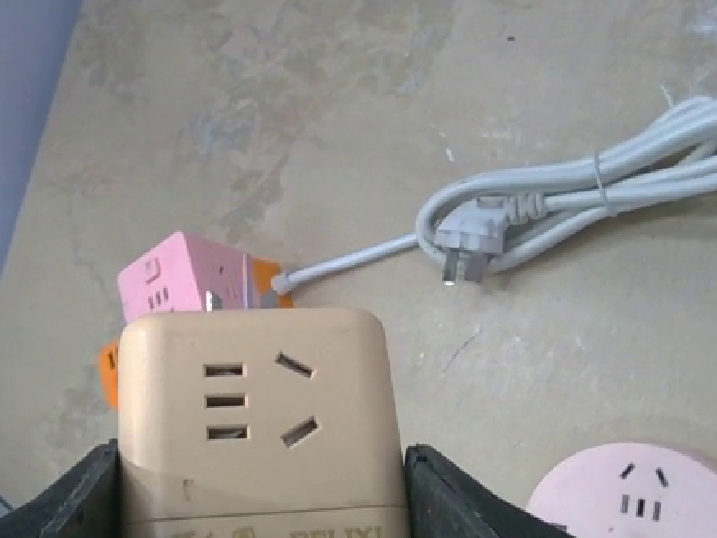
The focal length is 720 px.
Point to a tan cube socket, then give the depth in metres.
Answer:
(255, 454), 0.129 metres

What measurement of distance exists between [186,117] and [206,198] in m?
0.073

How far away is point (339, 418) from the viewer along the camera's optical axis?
0.442 ft

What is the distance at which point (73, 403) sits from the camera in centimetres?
56.9

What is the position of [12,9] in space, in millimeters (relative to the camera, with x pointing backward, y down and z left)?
(-635, -237, 316)

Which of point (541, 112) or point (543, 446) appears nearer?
point (543, 446)

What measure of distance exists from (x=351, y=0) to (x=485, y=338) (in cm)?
24.3

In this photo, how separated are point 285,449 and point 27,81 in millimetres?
647

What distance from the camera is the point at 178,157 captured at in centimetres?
54.8

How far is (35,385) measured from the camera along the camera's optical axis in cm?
60.1

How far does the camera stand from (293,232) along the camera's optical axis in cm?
47.6

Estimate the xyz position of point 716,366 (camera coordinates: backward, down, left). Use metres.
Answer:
(-0.336, 0.044, -0.159)

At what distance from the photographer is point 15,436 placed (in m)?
0.606

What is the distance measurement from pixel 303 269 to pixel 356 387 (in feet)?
1.048

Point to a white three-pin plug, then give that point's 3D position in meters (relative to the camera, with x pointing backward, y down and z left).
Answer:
[466, 257], at (-0.375, -0.005, -0.054)

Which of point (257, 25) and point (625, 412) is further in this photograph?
point (257, 25)

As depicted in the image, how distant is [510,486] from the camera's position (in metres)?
0.373

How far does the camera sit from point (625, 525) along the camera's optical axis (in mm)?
316
